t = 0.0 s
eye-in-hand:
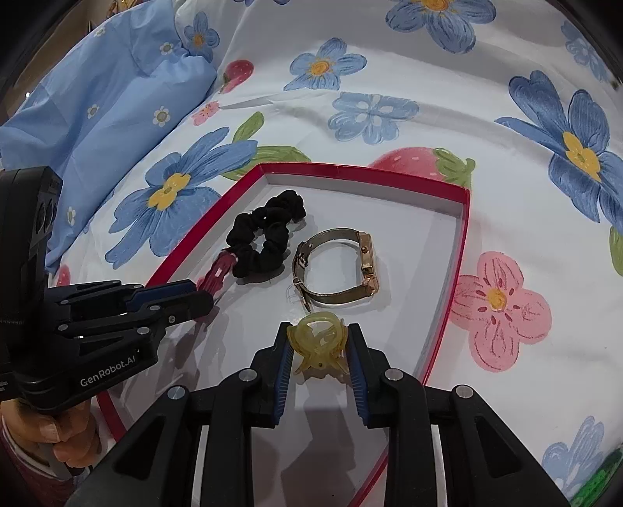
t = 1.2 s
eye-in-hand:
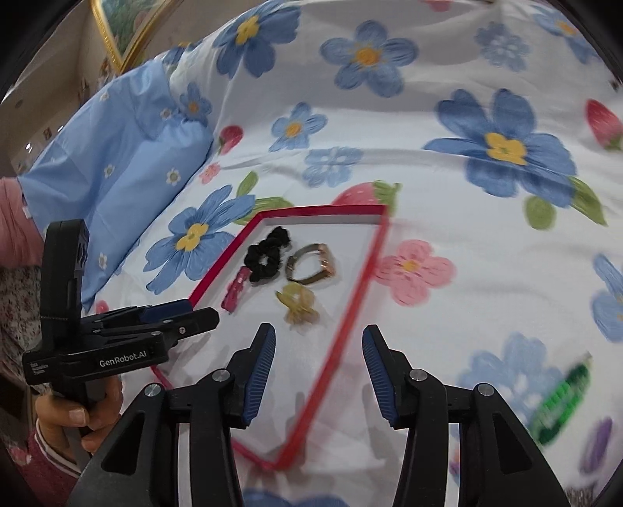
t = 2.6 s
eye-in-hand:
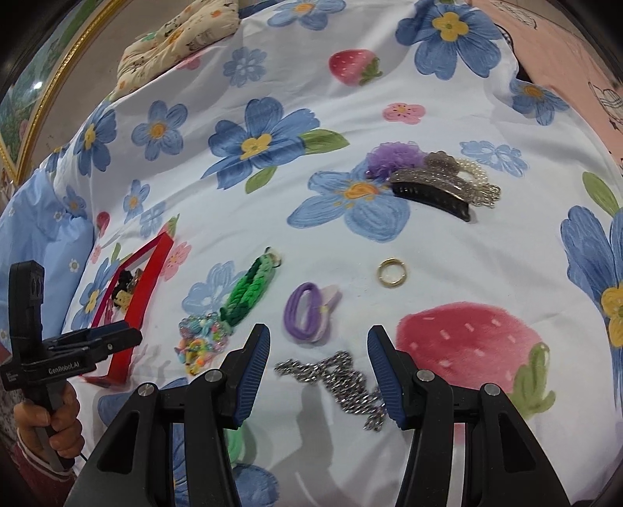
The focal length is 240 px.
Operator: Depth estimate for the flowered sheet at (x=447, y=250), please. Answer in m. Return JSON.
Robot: {"result_m": 0.175}
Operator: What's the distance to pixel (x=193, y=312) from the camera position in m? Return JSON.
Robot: {"result_m": 0.247}
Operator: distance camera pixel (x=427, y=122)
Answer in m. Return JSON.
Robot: {"result_m": 0.329}
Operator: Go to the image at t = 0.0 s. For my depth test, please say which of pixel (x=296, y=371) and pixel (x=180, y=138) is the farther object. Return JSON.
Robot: {"result": "pixel (x=180, y=138)"}
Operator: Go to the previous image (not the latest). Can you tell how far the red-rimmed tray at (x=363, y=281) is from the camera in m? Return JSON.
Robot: {"result_m": 0.214}
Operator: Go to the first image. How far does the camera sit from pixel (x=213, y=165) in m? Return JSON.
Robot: {"result_m": 0.286}
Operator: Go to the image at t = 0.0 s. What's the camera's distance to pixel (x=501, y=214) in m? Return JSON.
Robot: {"result_m": 0.146}
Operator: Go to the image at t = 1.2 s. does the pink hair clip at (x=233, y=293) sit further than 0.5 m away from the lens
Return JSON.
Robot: {"result": false}
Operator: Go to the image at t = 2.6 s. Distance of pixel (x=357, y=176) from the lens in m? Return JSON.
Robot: {"result_m": 0.290}
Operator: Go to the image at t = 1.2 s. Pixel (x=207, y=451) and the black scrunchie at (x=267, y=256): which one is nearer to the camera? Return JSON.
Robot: {"result": "pixel (x=207, y=451)"}
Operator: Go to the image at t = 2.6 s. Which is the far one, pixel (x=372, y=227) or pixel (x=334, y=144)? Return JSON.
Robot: {"result": "pixel (x=334, y=144)"}
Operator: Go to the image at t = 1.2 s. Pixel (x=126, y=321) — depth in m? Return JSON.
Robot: {"result_m": 0.166}
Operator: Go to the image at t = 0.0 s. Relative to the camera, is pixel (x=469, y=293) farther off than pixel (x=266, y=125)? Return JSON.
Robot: {"result": false}
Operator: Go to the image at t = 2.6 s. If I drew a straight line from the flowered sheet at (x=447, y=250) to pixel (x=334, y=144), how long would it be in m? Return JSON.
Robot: {"result_m": 0.286}
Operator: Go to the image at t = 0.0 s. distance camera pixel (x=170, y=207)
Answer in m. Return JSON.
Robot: {"result_m": 0.269}
